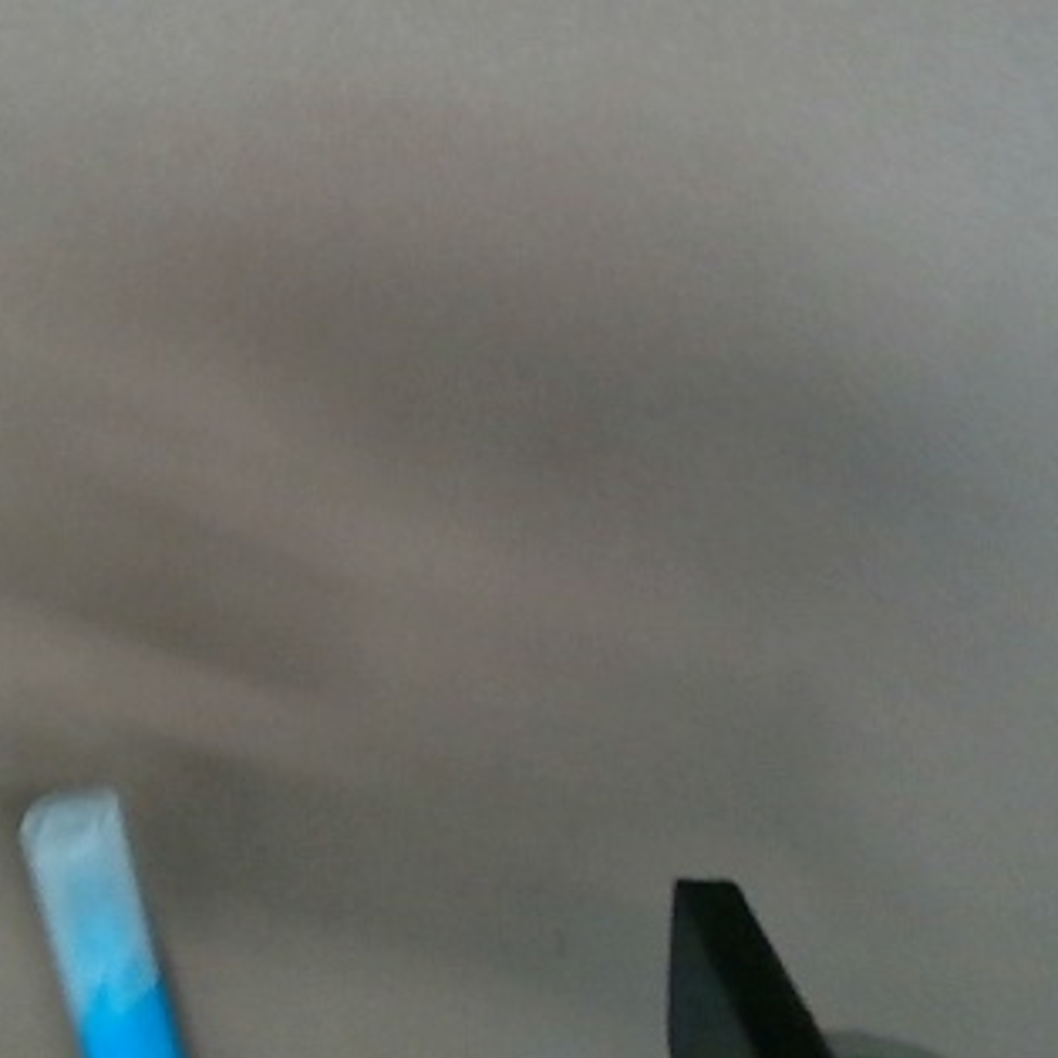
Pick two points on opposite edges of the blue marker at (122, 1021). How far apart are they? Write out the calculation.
Actual size ≈ 1.6 cm
Edge pixels: (78, 1033), (172, 1008)
Size in pixels = √((172 - 78)² + (1033 - 1008)²) = 97 px
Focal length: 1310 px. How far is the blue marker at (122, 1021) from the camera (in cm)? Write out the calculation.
Distance from the camera = focal length × actual size / size in pixels = 1310 × 1.6 / 97 = 21.6 cm
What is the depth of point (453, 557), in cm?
19.8
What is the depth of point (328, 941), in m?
0.222
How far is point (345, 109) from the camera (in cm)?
17.5
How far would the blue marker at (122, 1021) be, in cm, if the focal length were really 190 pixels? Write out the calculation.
Distance from the camera = focal length × actual size / size in pixels = 190 × 1.6 / 97 = 3.1 cm
